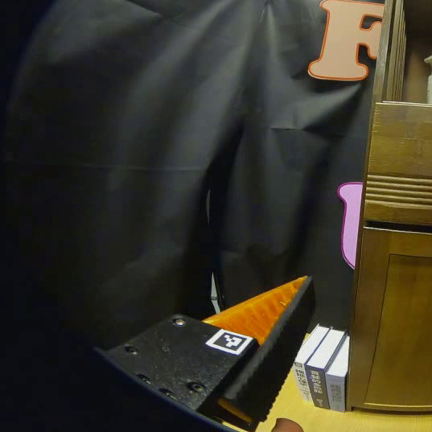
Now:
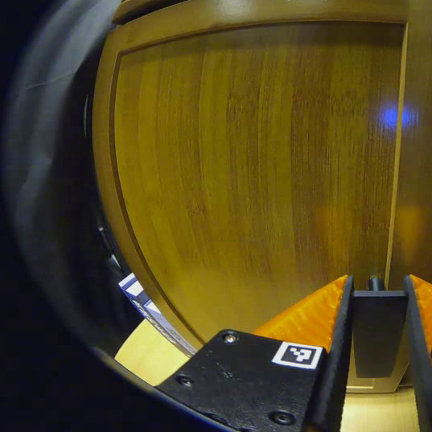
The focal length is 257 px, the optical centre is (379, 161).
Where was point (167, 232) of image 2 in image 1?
[412, 343]
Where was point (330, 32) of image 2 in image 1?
out of view
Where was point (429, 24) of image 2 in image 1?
out of view
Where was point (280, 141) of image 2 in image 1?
out of view
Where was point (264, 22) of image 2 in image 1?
out of view
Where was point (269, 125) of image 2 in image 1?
out of view
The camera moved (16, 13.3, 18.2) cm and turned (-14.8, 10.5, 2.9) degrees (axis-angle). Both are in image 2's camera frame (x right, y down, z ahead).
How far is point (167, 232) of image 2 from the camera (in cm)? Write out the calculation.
Same point in image 1: (412, 343)
Lens distortion: too large to triangulate
Depth by eye ≈ 13.7 cm
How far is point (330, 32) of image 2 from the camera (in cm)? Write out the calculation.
Same point in image 1: out of view, so can't triangulate
Depth by eye ≈ 11.4 cm
